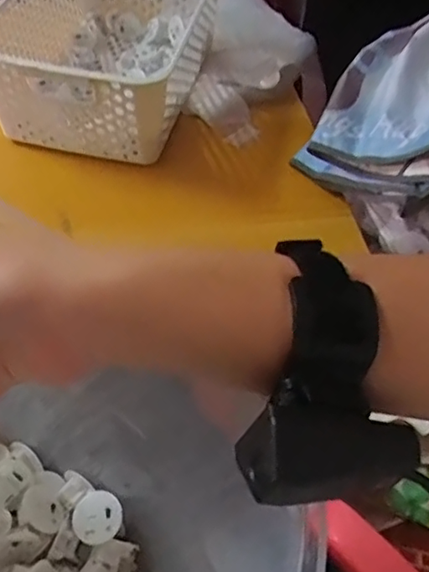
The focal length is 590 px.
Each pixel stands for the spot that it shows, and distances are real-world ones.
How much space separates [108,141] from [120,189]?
0.192 feet

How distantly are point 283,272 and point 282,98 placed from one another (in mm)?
529

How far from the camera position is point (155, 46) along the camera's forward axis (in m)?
0.757

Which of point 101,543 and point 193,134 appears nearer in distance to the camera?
point 101,543

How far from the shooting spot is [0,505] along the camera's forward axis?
1.300 feet

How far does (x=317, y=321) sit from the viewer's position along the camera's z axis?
9.49 inches

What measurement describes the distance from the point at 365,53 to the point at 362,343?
0.436 meters

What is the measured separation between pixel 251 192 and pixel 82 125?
18.2cm

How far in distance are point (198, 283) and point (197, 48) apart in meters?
0.541

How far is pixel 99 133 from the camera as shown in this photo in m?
0.583

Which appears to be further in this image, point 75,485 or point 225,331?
point 75,485

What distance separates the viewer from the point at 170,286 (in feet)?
0.737

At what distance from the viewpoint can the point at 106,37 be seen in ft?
2.513

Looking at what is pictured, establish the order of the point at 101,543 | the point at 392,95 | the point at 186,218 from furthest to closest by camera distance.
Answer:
the point at 186,218 → the point at 392,95 → the point at 101,543

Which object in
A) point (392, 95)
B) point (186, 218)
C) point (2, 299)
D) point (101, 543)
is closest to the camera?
point (2, 299)

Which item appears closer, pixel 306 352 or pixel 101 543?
pixel 306 352

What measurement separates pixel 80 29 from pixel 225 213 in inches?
13.88

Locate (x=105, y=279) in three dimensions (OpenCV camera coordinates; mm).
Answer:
(-41, -3, 220)

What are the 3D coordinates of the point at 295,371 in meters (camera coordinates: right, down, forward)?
(0.033, 0.034, 0.240)

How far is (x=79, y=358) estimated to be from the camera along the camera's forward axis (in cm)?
24.0

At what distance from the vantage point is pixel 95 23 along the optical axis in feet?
2.516

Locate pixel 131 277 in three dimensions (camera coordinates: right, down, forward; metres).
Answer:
(-0.031, -0.003, 0.221)

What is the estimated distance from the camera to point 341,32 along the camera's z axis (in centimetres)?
74.3
